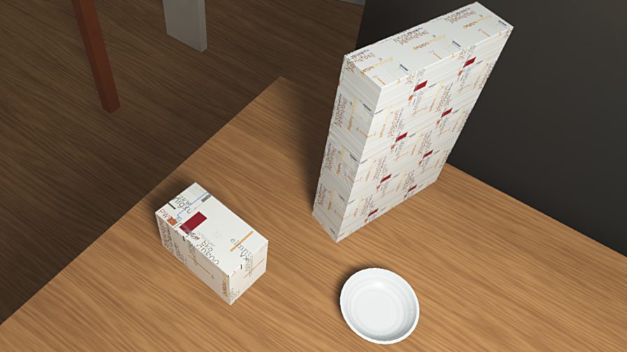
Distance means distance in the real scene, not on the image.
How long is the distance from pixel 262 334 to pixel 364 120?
29.1 centimetres

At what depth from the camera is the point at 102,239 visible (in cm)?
66.3

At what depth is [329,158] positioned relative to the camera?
61.5 centimetres

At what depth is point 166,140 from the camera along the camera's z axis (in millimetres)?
1973

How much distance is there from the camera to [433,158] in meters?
0.712

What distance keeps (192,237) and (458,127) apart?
1.254 feet

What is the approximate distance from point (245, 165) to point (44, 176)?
1.349 m

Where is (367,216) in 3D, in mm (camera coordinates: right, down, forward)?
(75, 57, 704)

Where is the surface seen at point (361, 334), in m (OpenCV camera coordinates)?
(0.058, 0.190, 0.600)

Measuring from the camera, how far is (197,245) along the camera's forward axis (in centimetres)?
58.4

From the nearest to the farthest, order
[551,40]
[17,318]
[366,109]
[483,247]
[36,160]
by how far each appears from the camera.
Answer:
1. [366,109]
2. [17,318]
3. [483,247]
4. [551,40]
5. [36,160]

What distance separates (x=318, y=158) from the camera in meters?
0.795

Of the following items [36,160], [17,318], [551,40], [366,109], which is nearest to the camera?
[366,109]

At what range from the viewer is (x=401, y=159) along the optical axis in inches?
25.04

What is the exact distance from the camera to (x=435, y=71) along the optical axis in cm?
52.3

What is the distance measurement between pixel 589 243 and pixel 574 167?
0.413 meters

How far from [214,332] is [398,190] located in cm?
31.3

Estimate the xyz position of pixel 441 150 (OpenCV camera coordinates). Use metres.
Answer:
(0.182, -0.036, 0.710)

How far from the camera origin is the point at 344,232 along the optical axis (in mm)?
694

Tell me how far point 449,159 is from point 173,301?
2.889 ft

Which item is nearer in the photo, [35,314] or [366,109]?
[366,109]

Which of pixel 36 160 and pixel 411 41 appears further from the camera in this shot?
pixel 36 160

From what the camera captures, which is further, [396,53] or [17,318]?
[17,318]
